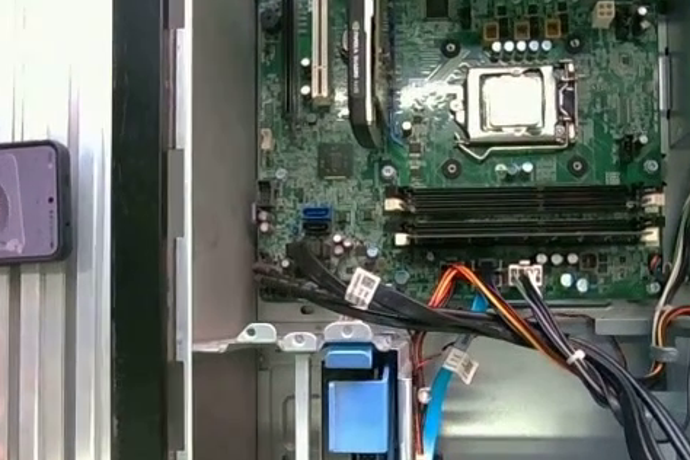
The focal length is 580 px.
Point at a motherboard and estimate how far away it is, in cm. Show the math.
Location: (460, 96)
Opposite edges: (259, 124), (658, 124)
Size in pixels = 658 - 259 = 399 px
Actual size ~ 24.2 cm
Distance from the camera = focal length * actual size / size in pixels = 580 * 24.2 / 399 = 35.2 cm
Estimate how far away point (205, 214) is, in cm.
27.8
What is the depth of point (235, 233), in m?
0.32
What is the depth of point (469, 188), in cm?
34.1
